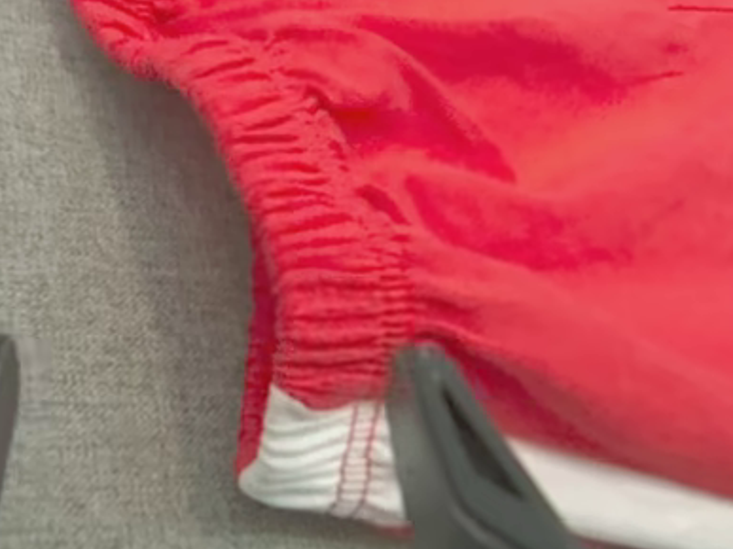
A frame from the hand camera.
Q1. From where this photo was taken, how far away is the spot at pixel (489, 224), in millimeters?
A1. about 177 mm

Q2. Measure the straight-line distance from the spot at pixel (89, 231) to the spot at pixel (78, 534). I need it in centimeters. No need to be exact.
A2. about 5 cm

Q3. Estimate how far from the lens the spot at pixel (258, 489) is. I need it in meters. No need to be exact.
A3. about 0.13 m

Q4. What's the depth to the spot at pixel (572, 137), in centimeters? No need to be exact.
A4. about 22 cm

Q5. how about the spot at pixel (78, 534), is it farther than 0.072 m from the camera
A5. yep

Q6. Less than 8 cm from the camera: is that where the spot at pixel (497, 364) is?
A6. nope

